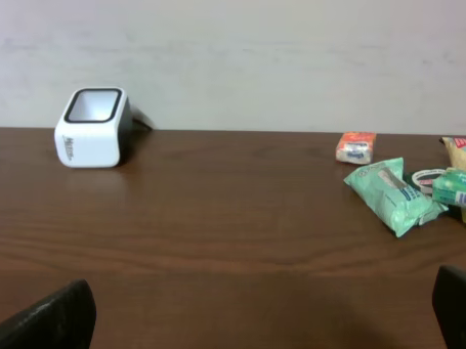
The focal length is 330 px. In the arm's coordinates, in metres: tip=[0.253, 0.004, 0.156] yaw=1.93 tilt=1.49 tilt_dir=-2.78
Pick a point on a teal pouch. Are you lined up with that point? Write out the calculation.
Teal pouch: at (406, 209)
Going straight down, the gripper lands: below the picture
Error right in the picture ≈ 0.165 m
Error up in the picture ≈ 0.238 m
Picture right, in the arm's axes = (cos(yaw), sin(yaw)) = (cos(1.93), sin(1.93)) = (-0.352, 0.936)
Picture up, in the arm's axes = (-sin(yaw), cos(yaw)) = (-0.936, -0.352)
Move = error right * picture right + error up * picture up = 0.165 * (-0.352, 0.936) + 0.238 * (-0.936, -0.352) = (-0.281, 0.071) m
Goal = tip + move = (0.253, 0.004) + (-0.281, 0.071) = (-0.028, 0.075) m
Distance to move = sqrt((-0.281)^2 + 0.071^2) = 0.290 m
Lined up (within 0.02 m)? 0.290 >= 0.02, so no
